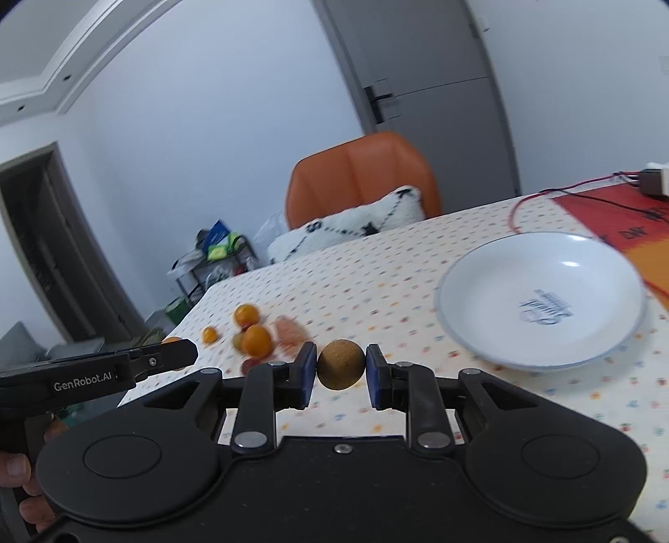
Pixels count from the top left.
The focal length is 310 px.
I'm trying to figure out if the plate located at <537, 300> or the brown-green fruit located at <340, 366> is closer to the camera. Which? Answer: The brown-green fruit.
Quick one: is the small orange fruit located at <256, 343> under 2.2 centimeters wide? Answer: No.
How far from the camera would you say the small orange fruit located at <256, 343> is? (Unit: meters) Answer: About 0.351 meters.
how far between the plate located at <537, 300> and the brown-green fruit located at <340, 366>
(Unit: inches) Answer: About 9.8 inches.
